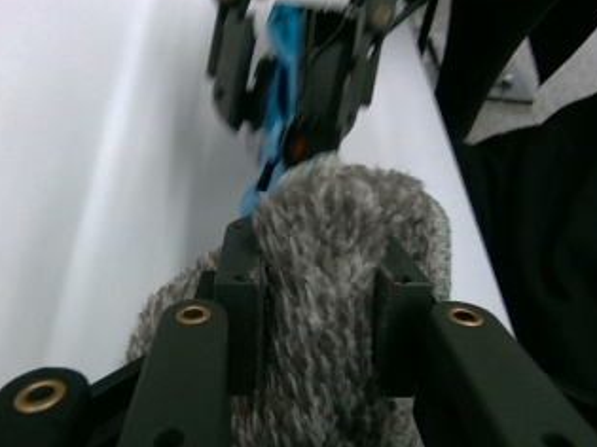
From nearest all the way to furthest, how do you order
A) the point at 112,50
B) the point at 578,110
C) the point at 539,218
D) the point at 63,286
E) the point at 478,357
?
the point at 478,357, the point at 63,286, the point at 112,50, the point at 539,218, the point at 578,110

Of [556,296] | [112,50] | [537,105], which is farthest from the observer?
[537,105]

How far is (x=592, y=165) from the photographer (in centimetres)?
33.4

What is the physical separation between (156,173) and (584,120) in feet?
1.221

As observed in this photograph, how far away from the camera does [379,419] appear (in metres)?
0.079

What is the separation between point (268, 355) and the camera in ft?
0.263

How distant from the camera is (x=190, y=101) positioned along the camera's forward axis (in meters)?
0.247

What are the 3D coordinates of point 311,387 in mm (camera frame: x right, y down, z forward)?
(2, 30, 76)

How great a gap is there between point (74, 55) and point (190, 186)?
0.126 m

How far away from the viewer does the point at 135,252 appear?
194 millimetres

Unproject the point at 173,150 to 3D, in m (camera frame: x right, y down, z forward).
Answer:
(-0.071, -0.041, 0.227)

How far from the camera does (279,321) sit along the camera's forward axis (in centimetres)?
8.0

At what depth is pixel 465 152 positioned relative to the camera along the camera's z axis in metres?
0.406

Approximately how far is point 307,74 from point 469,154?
0.306 metres

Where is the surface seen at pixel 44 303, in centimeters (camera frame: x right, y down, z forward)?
(-11.3, 3.6, 17.4)

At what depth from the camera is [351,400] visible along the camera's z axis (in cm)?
7.7

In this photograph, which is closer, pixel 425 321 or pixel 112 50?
pixel 425 321

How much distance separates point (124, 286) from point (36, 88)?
14.2 centimetres

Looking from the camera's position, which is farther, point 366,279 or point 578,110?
point 578,110

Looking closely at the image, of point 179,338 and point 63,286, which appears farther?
point 63,286

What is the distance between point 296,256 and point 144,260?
134 mm

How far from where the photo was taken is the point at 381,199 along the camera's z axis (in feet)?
0.289

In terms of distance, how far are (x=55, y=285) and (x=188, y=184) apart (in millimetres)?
81
